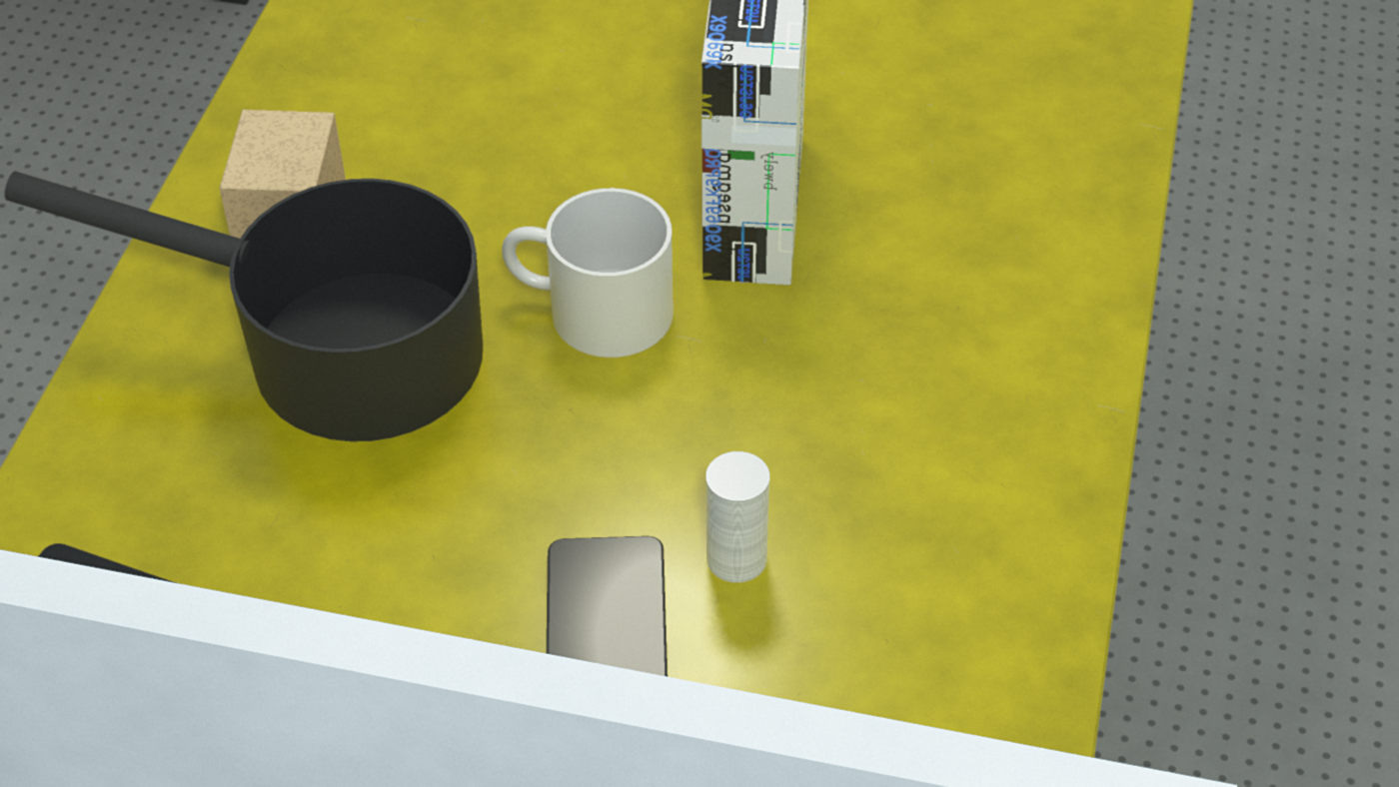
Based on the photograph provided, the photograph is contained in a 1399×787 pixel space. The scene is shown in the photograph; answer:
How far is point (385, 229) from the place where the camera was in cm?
161.1

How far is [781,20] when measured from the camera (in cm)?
151.7

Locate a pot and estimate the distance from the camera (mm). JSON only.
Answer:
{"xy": [332, 297], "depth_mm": 1628}

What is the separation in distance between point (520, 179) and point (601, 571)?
0.396m

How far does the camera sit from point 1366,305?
8.326 feet

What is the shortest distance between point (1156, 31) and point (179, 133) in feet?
4.501

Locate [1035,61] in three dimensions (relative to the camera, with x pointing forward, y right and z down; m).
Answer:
(1.810, 0.276, -0.273)

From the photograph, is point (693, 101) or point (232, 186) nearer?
point (232, 186)

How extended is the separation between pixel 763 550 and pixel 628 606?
0.097 metres

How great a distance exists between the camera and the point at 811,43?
1827 mm

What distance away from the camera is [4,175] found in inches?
106.07

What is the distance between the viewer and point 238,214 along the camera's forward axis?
1630 mm

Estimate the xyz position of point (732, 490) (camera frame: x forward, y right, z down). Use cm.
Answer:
(139.8, 2.1, 6.2)

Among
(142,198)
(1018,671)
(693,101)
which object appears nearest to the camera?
(1018,671)

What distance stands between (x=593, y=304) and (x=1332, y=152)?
1.457 m

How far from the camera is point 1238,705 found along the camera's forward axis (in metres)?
2.174

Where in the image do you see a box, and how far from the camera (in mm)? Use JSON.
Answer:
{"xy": [751, 137], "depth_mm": 1534}

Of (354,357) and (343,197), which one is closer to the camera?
(354,357)

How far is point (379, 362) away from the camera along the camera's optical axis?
1.480m
